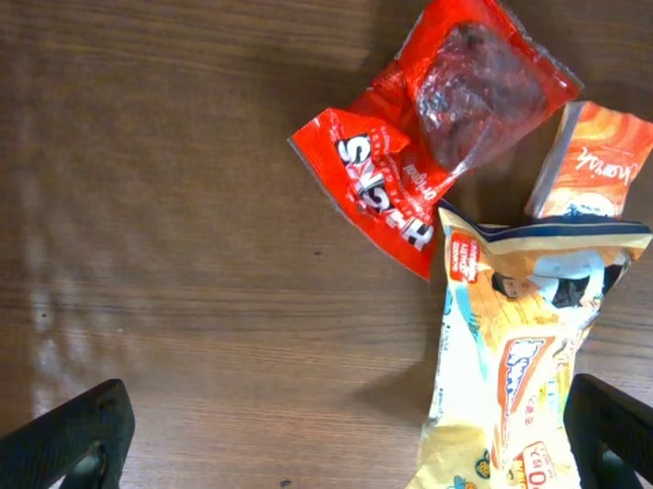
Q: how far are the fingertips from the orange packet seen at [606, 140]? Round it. about 24 centimeters
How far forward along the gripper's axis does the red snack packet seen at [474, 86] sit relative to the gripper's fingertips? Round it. about 19 centimeters
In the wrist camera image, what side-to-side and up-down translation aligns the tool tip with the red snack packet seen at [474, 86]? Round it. 7 centimeters to the right, 4 centimeters up
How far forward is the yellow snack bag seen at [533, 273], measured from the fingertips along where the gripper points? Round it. about 14 centimeters
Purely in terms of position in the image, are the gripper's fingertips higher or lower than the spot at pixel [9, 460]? higher
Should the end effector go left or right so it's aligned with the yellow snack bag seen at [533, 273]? right
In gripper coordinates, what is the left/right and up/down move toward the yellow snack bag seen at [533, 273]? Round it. 10 centimeters to the right, 5 centimeters down
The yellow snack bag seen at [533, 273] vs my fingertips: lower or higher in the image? higher
